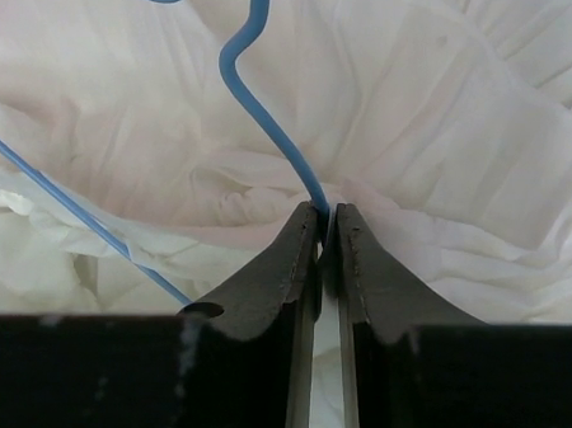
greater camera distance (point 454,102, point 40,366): Point 454,102.
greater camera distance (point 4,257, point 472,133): Point 4,257.
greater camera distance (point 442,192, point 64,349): Point 442,192.
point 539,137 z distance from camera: 21.7 cm.
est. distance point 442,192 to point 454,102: 4.2 cm.
